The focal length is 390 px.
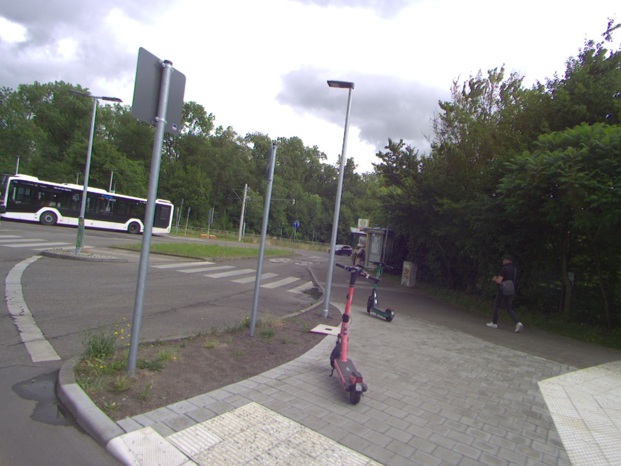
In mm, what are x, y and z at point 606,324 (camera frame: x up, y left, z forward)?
(-2776, -9335, 11933)

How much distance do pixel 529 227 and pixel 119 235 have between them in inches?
1030

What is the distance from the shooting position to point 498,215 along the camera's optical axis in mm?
11834

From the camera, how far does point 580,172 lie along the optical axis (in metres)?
8.75

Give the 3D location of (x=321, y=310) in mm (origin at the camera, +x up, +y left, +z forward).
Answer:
(-1855, -285, 9608)

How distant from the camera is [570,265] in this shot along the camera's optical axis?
44.8ft

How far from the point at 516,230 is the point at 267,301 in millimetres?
8374

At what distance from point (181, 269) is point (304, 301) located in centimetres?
551

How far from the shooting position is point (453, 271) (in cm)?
1869

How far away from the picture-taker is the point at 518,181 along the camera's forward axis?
9453 millimetres

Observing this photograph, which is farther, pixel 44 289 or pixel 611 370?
pixel 44 289

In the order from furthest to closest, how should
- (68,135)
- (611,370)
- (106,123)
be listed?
1. (106,123)
2. (68,135)
3. (611,370)

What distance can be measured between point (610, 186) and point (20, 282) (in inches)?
496

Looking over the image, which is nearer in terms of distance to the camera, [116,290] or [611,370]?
[611,370]

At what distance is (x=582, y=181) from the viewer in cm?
839

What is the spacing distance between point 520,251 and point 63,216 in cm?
2879

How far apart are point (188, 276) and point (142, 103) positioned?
9.98m

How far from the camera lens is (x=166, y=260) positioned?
16156mm

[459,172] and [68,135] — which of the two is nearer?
[459,172]

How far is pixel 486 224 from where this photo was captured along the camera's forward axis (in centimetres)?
1372

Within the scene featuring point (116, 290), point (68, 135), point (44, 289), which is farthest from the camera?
point (68, 135)

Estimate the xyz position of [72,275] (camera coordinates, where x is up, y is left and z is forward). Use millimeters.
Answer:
(-1030, 5931, 9831)

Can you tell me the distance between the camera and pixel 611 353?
764cm
